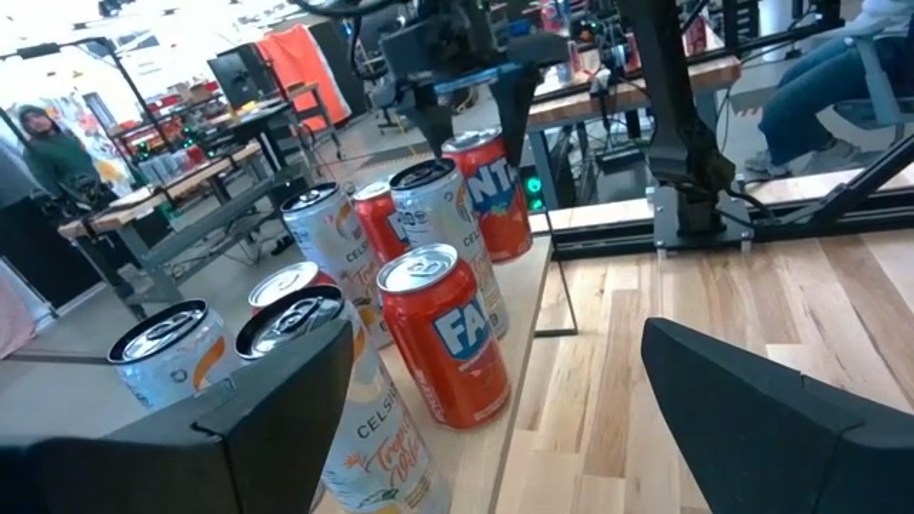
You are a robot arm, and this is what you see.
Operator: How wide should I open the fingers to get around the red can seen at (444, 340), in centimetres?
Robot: 5.9 cm
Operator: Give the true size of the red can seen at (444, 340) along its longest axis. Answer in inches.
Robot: 5.1 in
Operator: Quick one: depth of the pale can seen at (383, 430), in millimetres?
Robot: 226 mm
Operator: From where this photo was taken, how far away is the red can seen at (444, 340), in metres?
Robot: 0.284 m
